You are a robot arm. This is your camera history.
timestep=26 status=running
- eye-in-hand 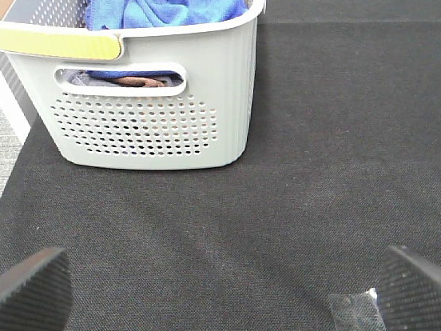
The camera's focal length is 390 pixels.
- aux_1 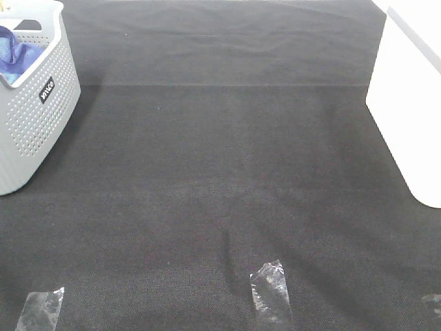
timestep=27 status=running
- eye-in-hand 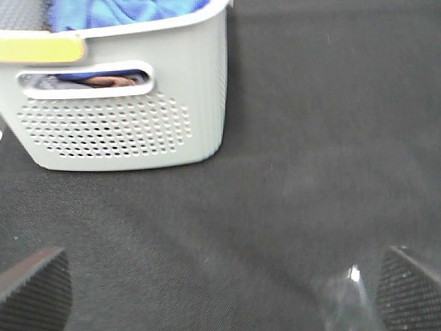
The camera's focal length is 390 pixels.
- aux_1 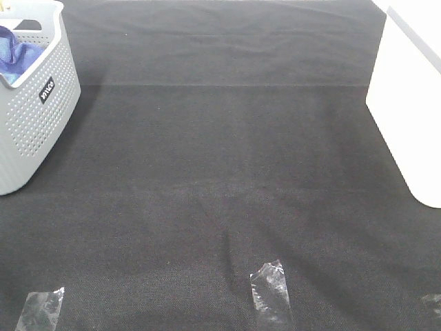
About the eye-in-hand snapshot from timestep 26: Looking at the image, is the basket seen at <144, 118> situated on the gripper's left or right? left
